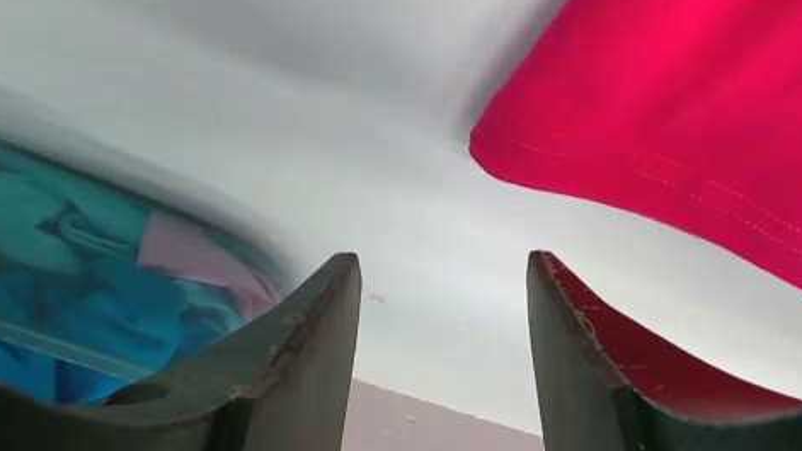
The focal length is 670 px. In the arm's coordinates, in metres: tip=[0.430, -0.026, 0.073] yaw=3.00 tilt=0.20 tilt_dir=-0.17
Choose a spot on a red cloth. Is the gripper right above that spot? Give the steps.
Red cloth: pixel (758, 79)
Where the gripper would land: (478, 108)
Gap right in the picture ≈ 0.067 m
Gap up in the picture ≈ 0.022 m
Picture right, in the arm's axes = (cos(yaw), sin(yaw)) = (cos(3.00), sin(3.00)) = (-0.990, 0.141)
Picture up, in the arm's axes = (-sin(yaw), cos(yaw)) = (-0.141, -0.990)
Move = gap right × picture right + gap up × picture up = 0.067 × (-0.990, 0.141) + 0.022 × (-0.141, -0.990) = (-0.069, -0.012) m
New position = tip + move = (0.430, -0.026) + (-0.069, -0.012) = (0.361, -0.038) m
Length of the move = √((-0.069)² + (-0.012)²) = 0.070 m
Lined up (within 0.02 m)? 0.070 ≥ 0.02, so no
